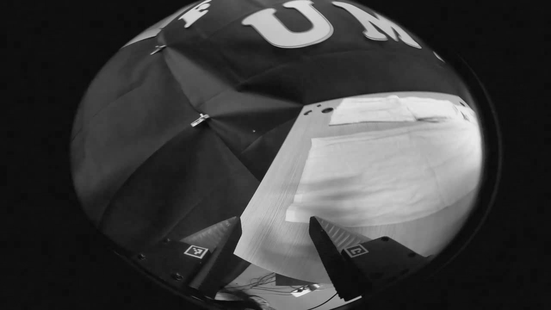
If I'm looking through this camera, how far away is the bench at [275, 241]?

8.3 in

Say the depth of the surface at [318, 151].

14.7 in

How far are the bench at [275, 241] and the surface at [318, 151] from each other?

11.1 in

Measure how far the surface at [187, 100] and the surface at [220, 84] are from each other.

8.1 in

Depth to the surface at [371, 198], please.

7.5 in

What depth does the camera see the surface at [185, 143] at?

24.2 in

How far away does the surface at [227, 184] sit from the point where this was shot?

30.8 in

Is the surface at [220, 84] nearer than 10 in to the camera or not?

No

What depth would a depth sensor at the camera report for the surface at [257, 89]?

25.2 in

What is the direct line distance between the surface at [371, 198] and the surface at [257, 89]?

28.1 in

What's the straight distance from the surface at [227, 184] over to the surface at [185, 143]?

14.5 in

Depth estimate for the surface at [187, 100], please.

23.0 in

